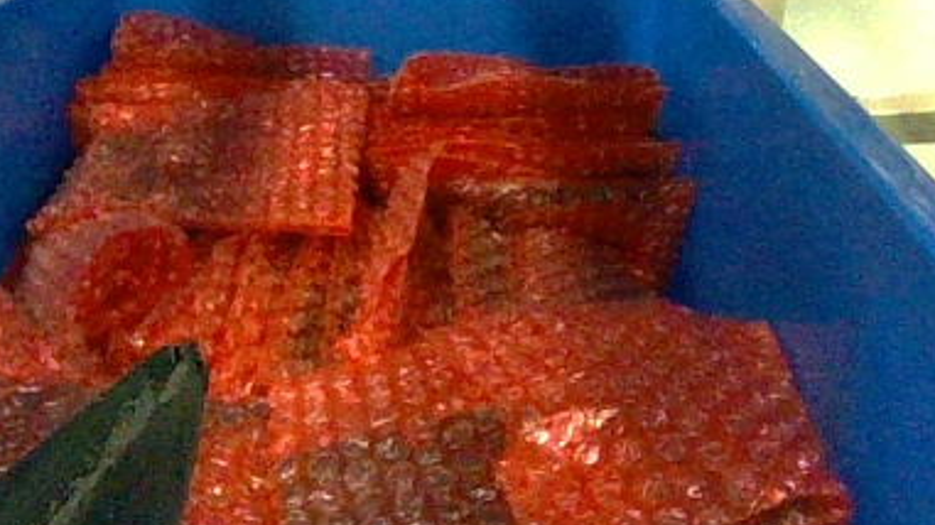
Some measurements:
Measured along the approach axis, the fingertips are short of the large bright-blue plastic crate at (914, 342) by 10 cm.
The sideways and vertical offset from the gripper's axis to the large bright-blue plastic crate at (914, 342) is 9 cm to the right and 9 cm down.
